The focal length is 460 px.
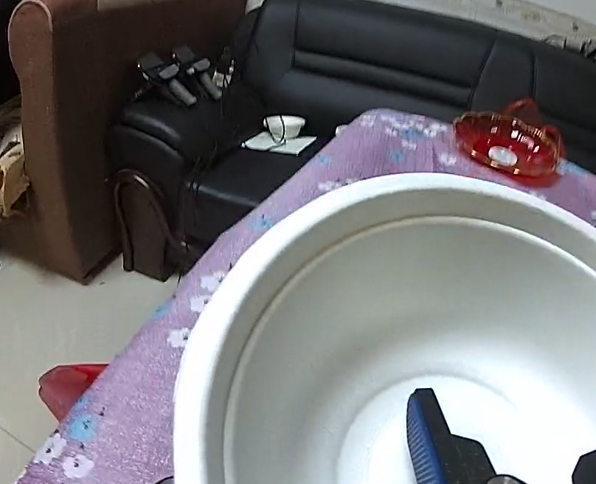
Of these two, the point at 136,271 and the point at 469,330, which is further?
the point at 136,271

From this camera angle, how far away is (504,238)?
12.8cm

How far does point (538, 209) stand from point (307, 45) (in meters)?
1.514

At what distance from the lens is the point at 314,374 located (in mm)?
116

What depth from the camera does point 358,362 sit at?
126mm

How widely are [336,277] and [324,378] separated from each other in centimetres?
2.8

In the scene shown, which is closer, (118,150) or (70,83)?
(70,83)

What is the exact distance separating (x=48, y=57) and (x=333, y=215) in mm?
1152

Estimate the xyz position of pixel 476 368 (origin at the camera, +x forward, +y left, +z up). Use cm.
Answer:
(13.5, -5.7, -4.1)

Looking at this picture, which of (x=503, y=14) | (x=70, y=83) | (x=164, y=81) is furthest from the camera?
(x=503, y=14)

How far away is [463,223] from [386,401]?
5.8cm

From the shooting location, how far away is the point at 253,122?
144.5 cm

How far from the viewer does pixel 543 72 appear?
4.113ft

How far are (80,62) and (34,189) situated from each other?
0.431m

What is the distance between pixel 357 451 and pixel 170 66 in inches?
52.96

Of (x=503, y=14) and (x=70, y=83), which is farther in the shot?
(x=503, y=14)

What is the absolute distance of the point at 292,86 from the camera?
148.2cm

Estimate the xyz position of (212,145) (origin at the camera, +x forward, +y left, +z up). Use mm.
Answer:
(1277, 247, 279)

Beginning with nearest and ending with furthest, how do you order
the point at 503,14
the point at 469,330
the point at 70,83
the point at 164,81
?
the point at 469,330 < the point at 70,83 < the point at 164,81 < the point at 503,14

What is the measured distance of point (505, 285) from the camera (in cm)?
13.1

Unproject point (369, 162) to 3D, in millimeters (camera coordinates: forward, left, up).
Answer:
(534, -85, 96)

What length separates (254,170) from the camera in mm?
1262

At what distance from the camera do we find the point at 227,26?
158.5cm
